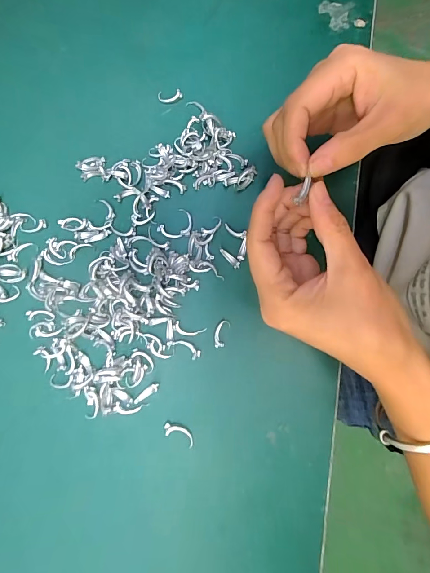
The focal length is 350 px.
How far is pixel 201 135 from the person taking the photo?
0.932ft

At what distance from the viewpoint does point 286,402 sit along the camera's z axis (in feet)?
0.96

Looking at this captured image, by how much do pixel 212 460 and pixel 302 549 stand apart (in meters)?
0.09

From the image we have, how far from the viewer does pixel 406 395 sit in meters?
0.20

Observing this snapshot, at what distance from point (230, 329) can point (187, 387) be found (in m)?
0.05

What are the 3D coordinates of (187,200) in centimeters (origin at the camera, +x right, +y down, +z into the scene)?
(-2.2, -7.7, 28.7)

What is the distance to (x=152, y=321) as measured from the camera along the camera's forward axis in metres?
0.28

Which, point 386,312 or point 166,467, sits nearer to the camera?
point 386,312

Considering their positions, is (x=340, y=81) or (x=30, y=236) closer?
(x=340, y=81)

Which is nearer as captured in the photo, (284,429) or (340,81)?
(340,81)

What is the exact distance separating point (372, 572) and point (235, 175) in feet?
3.89

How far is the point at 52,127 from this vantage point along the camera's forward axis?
11.82 inches

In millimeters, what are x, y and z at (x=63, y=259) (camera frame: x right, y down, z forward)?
(-121, -28, 290)

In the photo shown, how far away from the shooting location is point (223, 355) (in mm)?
290

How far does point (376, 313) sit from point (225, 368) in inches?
5.57

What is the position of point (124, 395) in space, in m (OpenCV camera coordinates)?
(-0.068, 0.076, 0.292)

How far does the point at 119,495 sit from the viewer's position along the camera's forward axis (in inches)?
11.78

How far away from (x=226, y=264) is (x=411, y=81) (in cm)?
17.8

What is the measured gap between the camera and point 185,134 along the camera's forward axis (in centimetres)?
28.3

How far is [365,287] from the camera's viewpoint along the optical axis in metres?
0.18

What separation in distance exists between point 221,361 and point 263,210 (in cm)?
14.2
